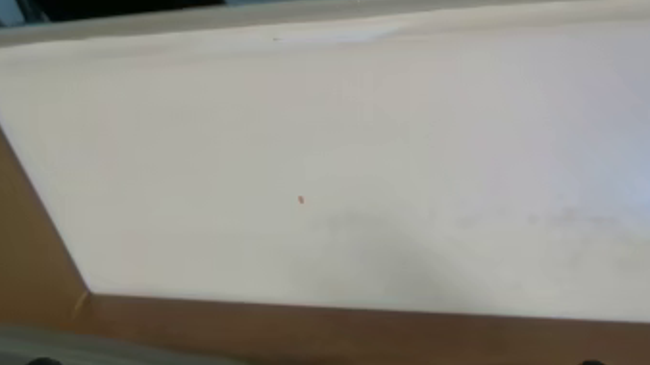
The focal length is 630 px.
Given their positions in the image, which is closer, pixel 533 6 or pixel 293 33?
pixel 533 6

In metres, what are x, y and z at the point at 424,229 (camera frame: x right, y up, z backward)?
(0.107, -0.051, -0.681)

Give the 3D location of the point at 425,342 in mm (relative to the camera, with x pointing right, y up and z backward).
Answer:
(115, -184, -721)

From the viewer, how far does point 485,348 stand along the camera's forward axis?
2.298 feet

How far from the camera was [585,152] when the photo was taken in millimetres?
586

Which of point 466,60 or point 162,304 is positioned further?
point 162,304

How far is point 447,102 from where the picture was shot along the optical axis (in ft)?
1.919

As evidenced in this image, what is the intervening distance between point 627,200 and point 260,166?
0.370 m

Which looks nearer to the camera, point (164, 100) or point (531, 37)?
point (531, 37)

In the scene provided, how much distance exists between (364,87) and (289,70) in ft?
0.242

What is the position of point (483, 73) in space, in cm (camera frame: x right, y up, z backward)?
(14.1, 9.7, -56.0)

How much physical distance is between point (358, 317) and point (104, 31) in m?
0.439

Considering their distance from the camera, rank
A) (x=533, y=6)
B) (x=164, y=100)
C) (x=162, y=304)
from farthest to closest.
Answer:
(x=162, y=304) > (x=164, y=100) > (x=533, y=6)

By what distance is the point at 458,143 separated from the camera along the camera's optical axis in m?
0.608

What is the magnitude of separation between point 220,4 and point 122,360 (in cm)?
36.9

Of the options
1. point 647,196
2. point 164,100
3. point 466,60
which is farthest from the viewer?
point 164,100

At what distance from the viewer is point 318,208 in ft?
2.282

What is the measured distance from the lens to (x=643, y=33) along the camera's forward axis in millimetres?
511

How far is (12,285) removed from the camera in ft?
2.415

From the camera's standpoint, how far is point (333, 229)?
0.709m

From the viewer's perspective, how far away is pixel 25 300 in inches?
29.80

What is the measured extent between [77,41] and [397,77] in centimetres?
33.3

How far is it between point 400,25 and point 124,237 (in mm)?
455
